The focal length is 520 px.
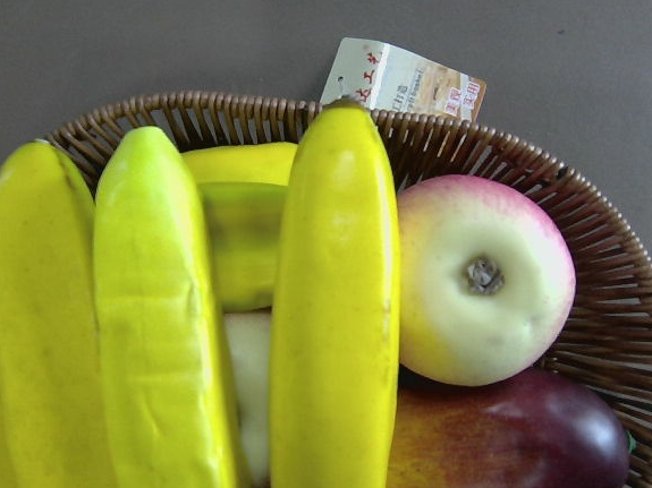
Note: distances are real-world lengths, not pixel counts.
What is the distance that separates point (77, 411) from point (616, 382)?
0.701ft

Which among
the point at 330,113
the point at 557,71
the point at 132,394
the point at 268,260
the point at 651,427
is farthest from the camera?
the point at 557,71

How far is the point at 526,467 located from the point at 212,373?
125 mm

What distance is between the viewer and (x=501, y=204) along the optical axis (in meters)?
0.180

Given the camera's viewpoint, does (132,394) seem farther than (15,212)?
No

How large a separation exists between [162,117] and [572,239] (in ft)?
0.599

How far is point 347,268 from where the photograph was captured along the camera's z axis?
0.503 ft

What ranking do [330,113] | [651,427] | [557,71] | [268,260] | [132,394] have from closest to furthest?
[132,394] → [330,113] → [268,260] → [651,427] → [557,71]

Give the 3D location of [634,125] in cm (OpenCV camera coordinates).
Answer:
(14.6, -5.6, 24.8)

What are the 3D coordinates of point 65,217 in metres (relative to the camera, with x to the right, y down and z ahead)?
(-0.089, -0.009, 0.180)

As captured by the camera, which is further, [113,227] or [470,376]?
[470,376]

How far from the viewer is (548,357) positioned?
251mm

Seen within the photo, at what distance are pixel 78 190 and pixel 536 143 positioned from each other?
0.202m

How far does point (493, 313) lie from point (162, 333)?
0.106 m

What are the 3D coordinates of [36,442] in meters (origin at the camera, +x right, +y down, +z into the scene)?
(-0.088, 0.060, 0.159)

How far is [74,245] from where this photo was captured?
6.90 inches

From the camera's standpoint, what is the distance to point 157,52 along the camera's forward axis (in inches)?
10.19

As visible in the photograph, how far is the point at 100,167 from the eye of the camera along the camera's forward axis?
0.764 feet

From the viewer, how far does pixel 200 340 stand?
6.04 inches

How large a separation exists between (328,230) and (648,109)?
7.34 inches

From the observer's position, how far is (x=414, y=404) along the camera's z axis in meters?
0.211

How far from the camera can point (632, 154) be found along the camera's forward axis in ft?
0.815
